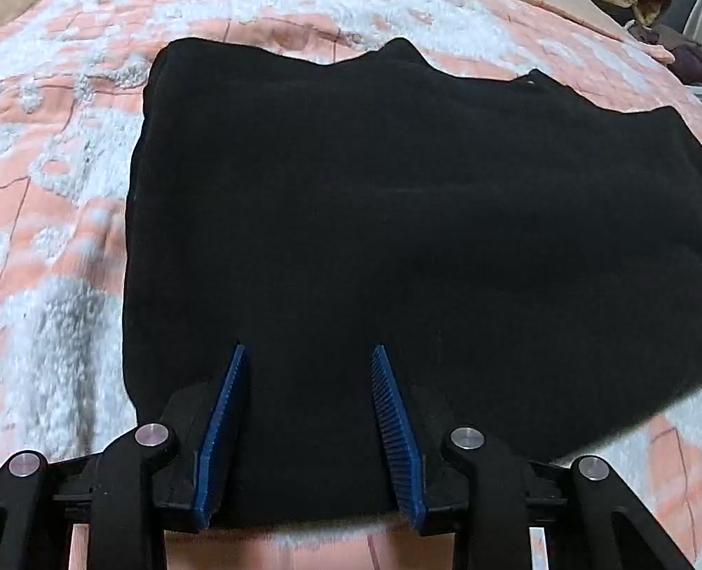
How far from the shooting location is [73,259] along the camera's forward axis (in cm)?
13.9

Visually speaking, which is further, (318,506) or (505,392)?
(505,392)

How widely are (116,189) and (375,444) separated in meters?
0.15

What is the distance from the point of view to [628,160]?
234mm

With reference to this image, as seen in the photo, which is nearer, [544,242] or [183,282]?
[183,282]

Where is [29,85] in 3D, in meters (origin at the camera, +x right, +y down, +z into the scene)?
(-0.187, -0.116, 0.182)

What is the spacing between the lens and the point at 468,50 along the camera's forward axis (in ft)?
1.07

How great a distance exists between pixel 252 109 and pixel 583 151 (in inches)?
7.96

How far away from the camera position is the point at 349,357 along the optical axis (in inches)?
5.01

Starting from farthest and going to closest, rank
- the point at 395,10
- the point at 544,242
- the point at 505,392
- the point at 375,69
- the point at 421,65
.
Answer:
the point at 395,10, the point at 421,65, the point at 375,69, the point at 544,242, the point at 505,392

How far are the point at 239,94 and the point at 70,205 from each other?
9.1 centimetres

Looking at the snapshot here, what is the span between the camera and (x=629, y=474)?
14.4cm

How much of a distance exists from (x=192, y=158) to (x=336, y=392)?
3.99 inches

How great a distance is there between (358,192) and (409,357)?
65mm

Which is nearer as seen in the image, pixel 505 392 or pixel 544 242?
pixel 505 392

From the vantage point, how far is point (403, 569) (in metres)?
0.12

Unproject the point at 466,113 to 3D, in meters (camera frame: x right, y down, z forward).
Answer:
(0.064, -0.091, 0.215)

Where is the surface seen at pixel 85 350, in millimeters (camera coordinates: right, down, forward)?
(-91, 25, 128)

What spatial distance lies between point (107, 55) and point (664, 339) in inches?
13.23

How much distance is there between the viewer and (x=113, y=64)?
205 mm

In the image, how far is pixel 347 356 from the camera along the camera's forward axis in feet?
0.42

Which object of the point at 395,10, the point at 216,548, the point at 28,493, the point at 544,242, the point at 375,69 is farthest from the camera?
the point at 395,10

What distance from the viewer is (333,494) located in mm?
109
